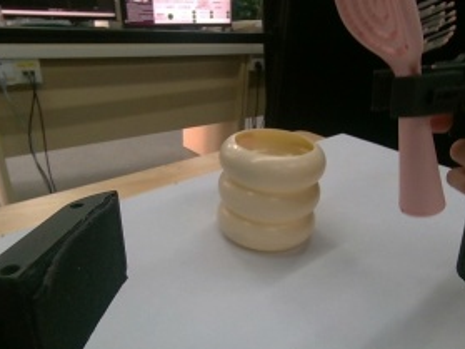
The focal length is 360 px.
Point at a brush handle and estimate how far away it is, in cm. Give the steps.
Location: (420, 197)
Edges: (400, 166), (437, 166)
Size in the image = 437 - 400 = 37 px
True size ≈ 2.3 cm
Depth = focal length × true size / size in the image = 360 × 2.3 / 37 = 22.4 cm
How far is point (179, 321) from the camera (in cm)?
27.6
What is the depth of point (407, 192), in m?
0.245
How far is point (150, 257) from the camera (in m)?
0.340
